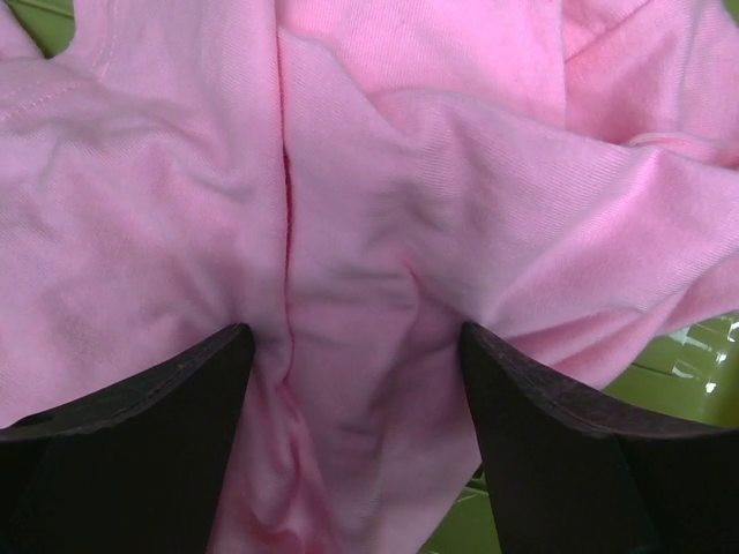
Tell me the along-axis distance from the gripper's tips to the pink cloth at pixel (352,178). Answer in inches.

Still 0.8 in.

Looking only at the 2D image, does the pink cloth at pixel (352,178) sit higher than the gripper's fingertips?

Yes.

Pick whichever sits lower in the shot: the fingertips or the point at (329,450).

The point at (329,450) is lower in the shot.

